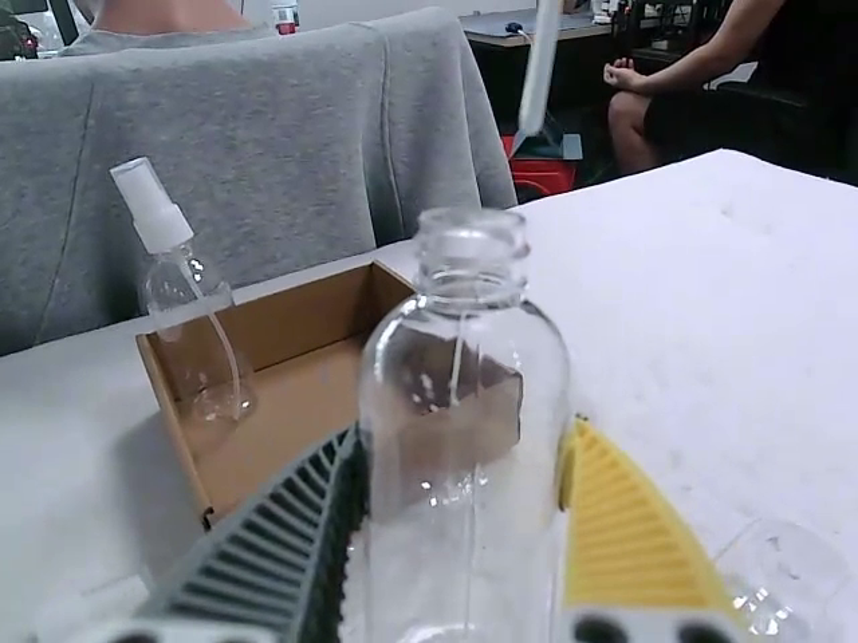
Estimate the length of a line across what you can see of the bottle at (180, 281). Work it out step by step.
Actual size ≈ 17.0 cm
Endpoints: (132, 160), (237, 421)
Apparent size = √((237 − 132)² + (421 − 160)²) = 281 px
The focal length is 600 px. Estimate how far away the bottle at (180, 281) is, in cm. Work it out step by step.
Depth = focal length × actual size ÷ apparent size = 600 × 17.0 ÷ 281 = 36.3 cm
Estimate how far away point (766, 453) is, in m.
0.336
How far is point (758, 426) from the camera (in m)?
0.355
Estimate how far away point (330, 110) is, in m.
0.515
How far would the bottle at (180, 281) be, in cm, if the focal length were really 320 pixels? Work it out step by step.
Depth = focal length × actual size ÷ apparent size = 320 × 17.0 ÷ 281 = 19.4 cm
